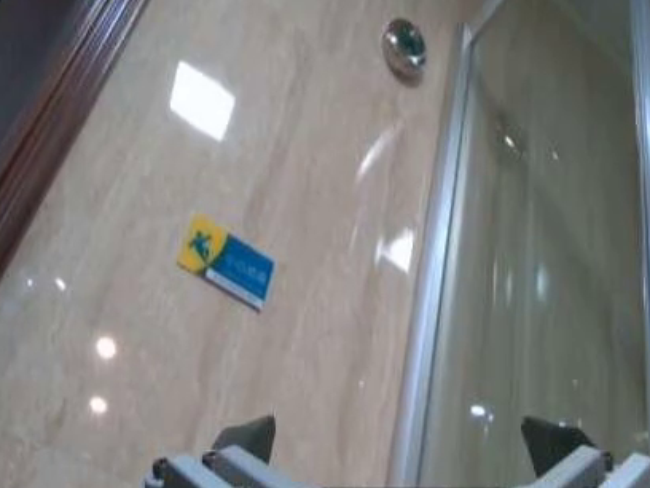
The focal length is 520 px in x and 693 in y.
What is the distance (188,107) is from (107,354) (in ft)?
0.944

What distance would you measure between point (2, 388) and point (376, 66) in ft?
2.247

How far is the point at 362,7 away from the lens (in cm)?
99.2

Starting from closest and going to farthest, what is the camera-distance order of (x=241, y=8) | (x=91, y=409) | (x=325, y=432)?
(x=91, y=409), (x=325, y=432), (x=241, y=8)

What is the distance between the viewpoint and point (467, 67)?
1.021 metres

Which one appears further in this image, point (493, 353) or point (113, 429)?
point (493, 353)

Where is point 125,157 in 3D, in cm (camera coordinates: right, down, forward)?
(-25.8, -8.5, 70.3)

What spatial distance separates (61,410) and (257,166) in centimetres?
35.1

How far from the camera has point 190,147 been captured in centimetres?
74.7

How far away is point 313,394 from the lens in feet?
2.323

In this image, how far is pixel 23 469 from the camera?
553 mm

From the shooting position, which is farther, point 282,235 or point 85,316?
point 282,235

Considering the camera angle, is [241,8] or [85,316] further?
[241,8]

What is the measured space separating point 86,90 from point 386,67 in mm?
511

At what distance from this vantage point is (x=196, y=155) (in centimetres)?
74.7

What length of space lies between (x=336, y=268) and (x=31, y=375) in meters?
0.399

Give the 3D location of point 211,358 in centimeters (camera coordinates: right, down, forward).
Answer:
(-14.2, 10.8, 66.6)

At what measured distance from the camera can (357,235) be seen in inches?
32.38

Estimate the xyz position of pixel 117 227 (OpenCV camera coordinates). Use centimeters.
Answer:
(-25.6, -1.5, 67.0)

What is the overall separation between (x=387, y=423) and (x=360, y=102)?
0.419 meters

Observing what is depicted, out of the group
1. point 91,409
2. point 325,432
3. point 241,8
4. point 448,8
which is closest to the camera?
point 91,409

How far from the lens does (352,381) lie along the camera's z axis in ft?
2.427

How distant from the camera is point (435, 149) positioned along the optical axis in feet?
3.143
